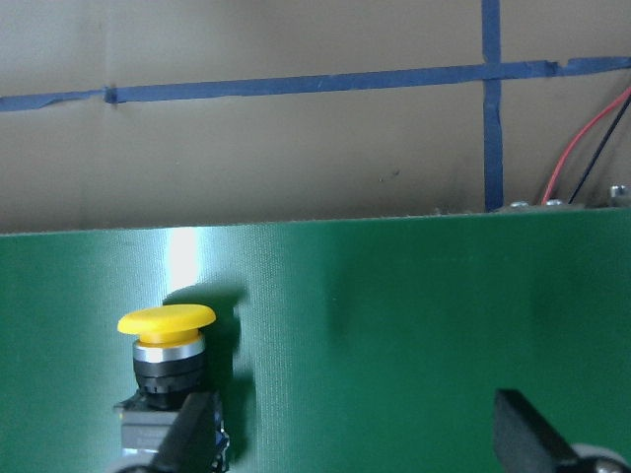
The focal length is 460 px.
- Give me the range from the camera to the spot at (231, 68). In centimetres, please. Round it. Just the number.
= 29
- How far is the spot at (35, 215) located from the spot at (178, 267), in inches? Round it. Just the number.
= 6
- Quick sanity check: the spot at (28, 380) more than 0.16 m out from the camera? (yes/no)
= yes
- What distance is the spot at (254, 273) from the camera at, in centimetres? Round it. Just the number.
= 21
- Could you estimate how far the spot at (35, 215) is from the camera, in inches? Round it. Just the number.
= 12
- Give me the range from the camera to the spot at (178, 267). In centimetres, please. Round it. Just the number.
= 21
